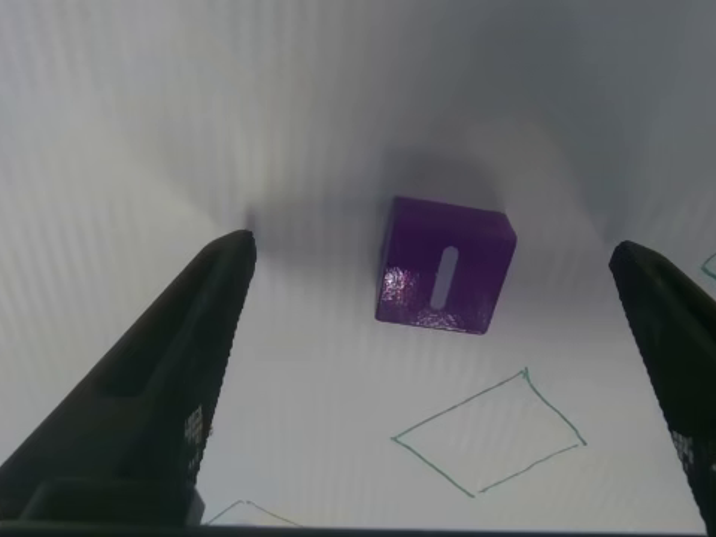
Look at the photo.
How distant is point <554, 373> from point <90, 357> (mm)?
148 millimetres
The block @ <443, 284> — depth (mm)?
118 millimetres
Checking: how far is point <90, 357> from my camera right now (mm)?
159 millimetres
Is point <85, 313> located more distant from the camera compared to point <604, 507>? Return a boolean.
False
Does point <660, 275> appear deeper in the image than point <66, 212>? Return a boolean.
False
